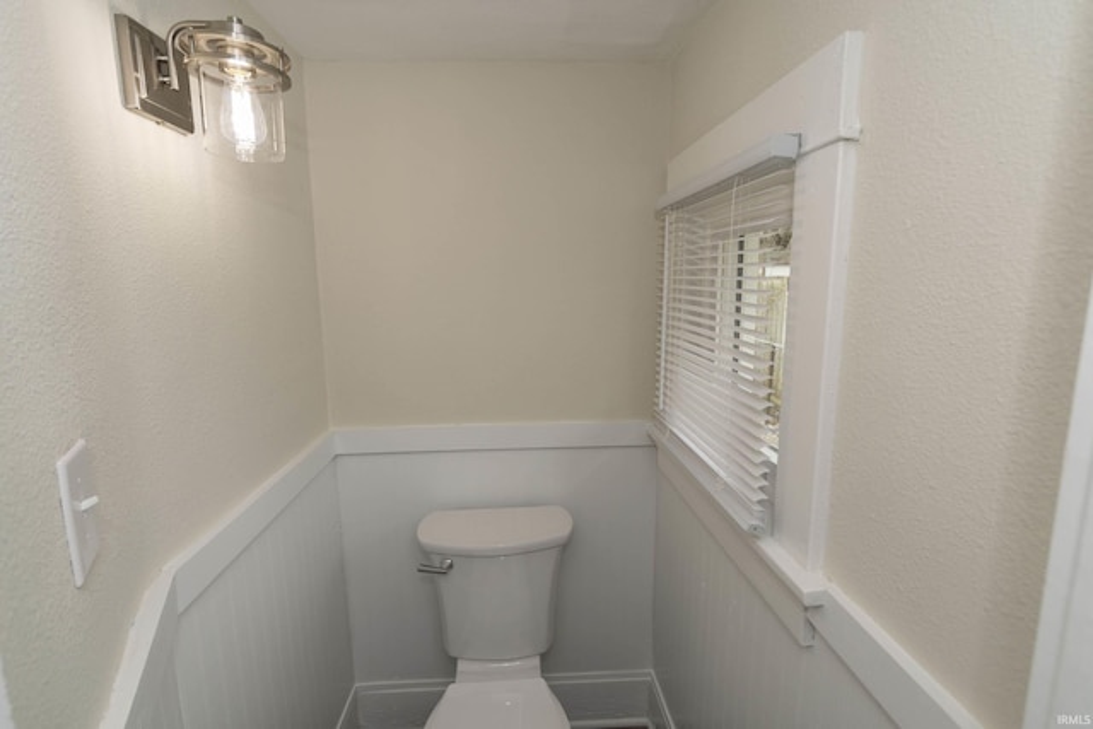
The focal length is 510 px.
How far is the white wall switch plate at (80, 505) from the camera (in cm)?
59.9
